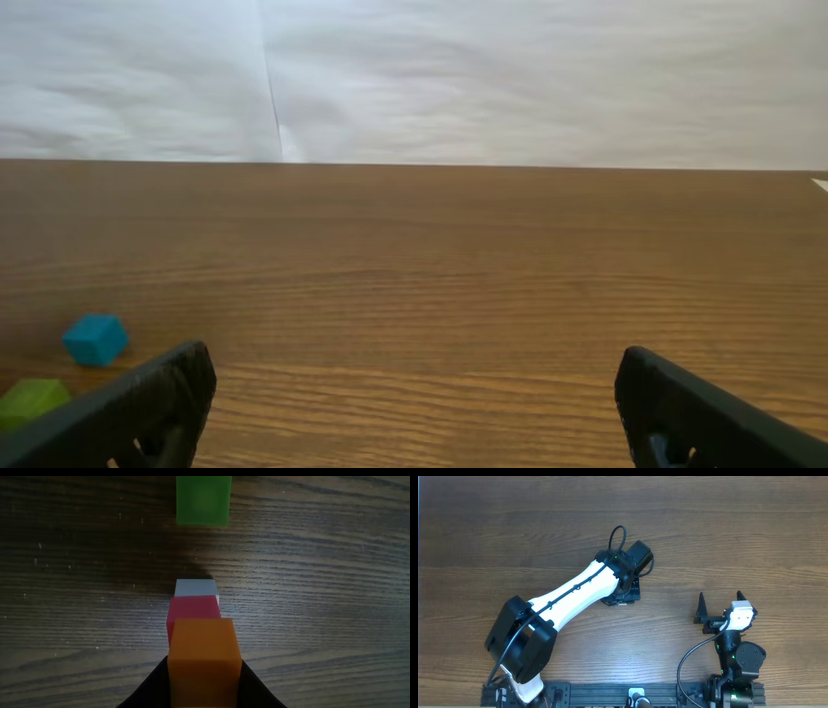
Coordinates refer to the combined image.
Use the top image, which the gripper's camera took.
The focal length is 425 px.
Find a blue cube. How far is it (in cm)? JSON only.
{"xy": [96, 340], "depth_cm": 31.1}
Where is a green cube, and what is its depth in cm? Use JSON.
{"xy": [31, 399], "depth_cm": 26.1}
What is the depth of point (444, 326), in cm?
35.7
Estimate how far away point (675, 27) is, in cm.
51.5
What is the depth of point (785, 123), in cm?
57.1
